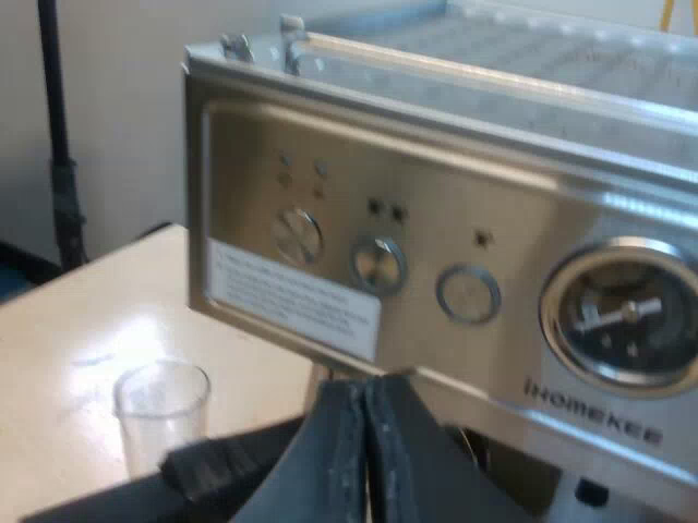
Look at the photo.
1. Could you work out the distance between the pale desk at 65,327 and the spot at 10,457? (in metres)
0.156 metres
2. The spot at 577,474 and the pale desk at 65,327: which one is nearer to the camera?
The spot at 577,474
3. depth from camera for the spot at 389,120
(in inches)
7.5 inches
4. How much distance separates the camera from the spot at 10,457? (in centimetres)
46.8 centimetres
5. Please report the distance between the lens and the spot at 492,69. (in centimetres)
25.2 centimetres
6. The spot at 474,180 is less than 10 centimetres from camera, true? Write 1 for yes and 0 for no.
0
